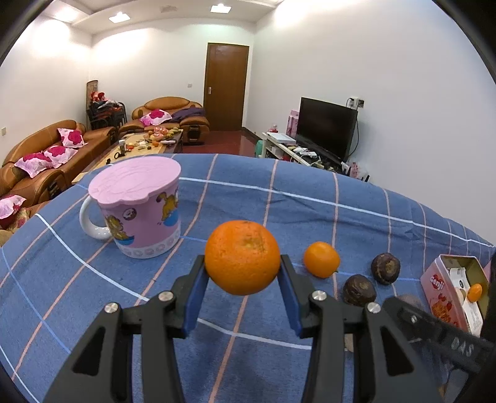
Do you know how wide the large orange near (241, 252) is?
1.6 inches.
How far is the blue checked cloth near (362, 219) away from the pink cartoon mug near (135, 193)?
10.4 inches.
